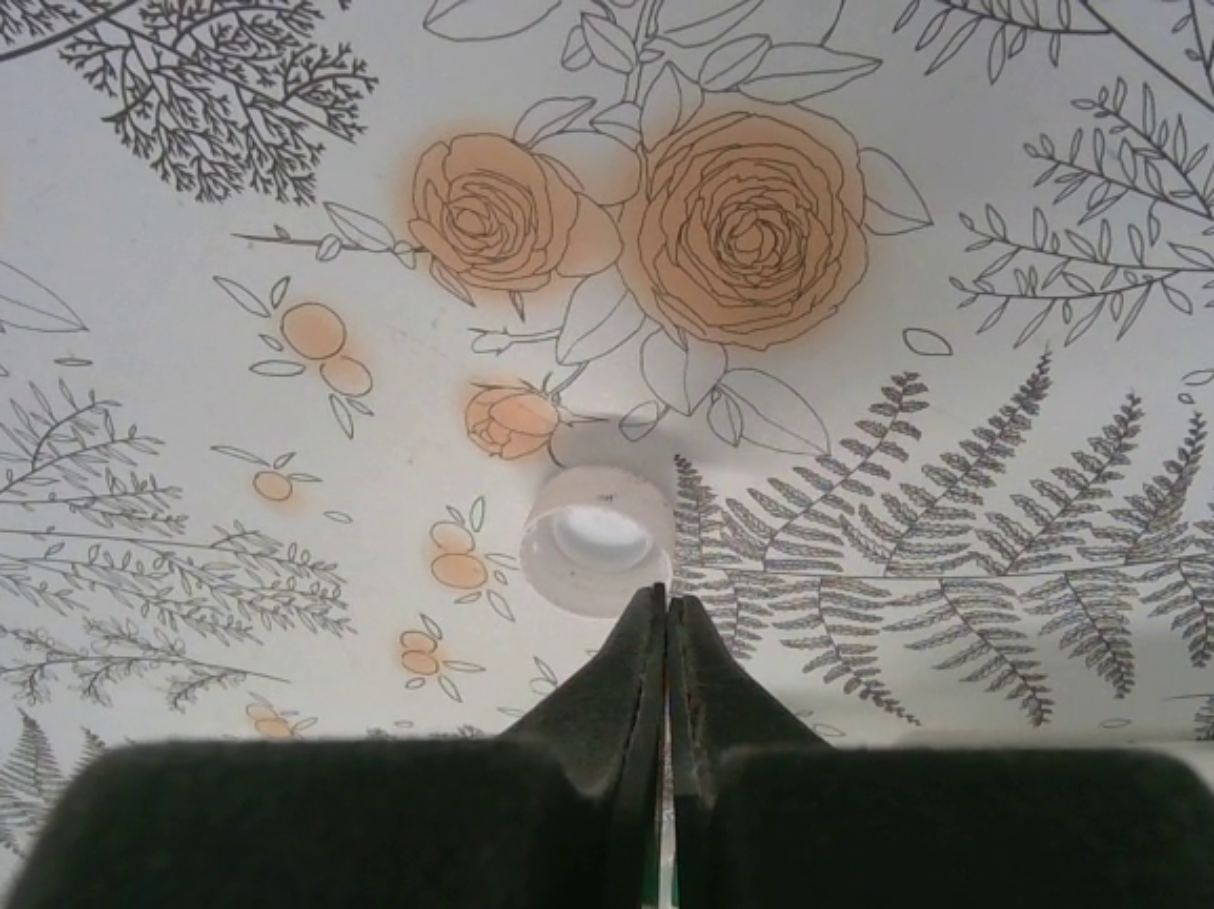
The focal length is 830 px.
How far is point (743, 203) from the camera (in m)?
0.129
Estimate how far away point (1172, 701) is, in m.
0.190
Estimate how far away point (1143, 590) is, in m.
0.170
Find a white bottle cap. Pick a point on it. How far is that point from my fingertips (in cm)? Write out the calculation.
Where the fingertips would meet: at (667, 608), depth ≈ 14.9 cm
White bottle cap: at (590, 537), depth ≈ 17.1 cm
Ahead = object depth - fingertip depth = 17.1 - 14.9 = 2.2 cm
Right of the fingertips ≈ -1.6 cm
Down from the fingertips ≈ -1.2 cm
Total distance = sqrt(ahead^2 + right^2 + down^2) = sqrt(2.2^2 + (-1.6)^2 + (-1.2)^2) = 3.0 cm
